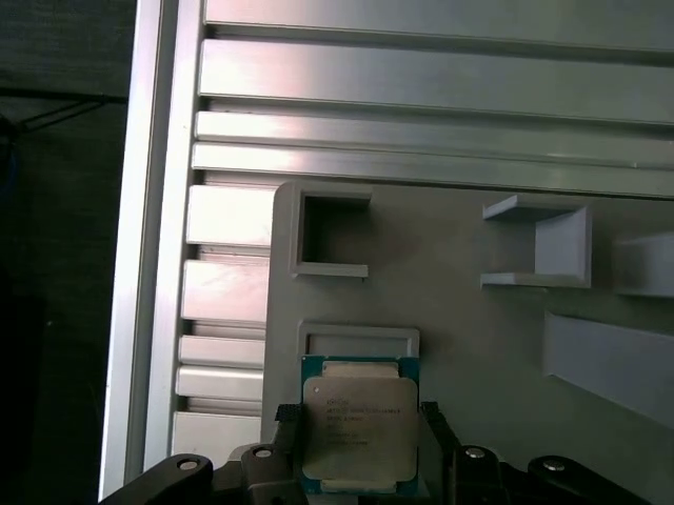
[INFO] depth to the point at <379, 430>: 15.1 centimeters
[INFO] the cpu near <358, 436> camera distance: 15.1 centimeters
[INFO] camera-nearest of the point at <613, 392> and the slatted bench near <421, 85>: the point at <613, 392>
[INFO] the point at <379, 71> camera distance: 22.4 centimeters
